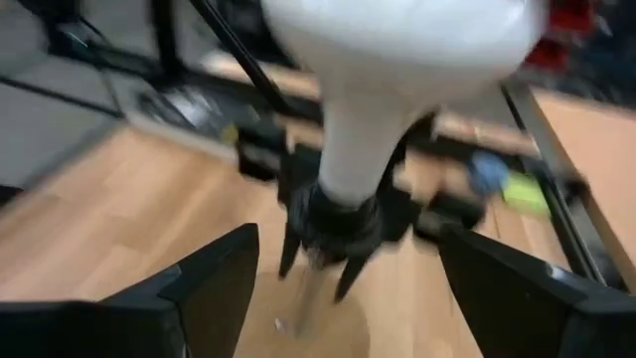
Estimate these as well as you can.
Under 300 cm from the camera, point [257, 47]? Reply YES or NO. YES
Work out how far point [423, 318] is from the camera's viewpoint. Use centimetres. Roughly 36.0 cm.
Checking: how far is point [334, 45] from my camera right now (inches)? Roughly 4.6 in.
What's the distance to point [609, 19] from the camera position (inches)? Maybe 100.4 in.
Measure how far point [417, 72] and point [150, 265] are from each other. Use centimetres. Close to 35.6 cm.
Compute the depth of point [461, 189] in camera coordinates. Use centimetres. Maybe 54.0 cm.
